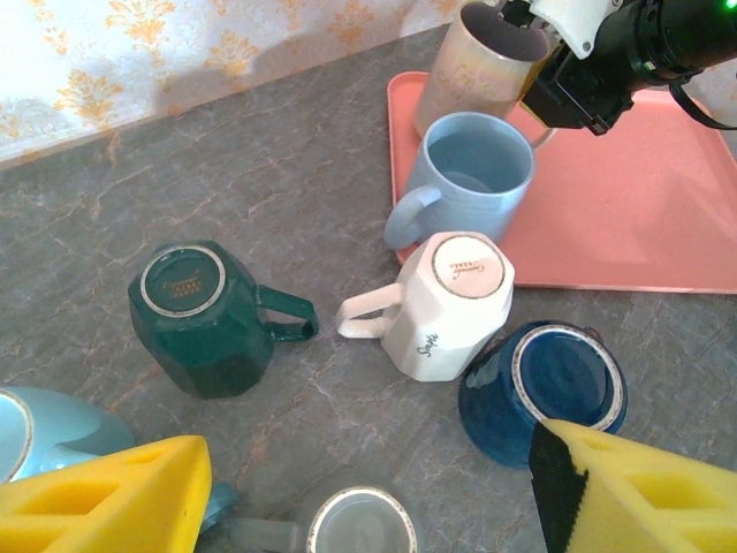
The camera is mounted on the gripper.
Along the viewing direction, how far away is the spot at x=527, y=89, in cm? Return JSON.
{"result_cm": 37.9}
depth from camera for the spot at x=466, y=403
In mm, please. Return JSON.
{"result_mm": 333}
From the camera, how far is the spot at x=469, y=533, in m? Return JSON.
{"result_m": 0.309}
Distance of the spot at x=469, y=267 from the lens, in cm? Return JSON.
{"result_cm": 28.3}
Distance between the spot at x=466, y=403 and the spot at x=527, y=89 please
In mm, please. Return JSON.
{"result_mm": 263}
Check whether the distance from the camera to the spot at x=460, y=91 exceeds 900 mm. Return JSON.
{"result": false}
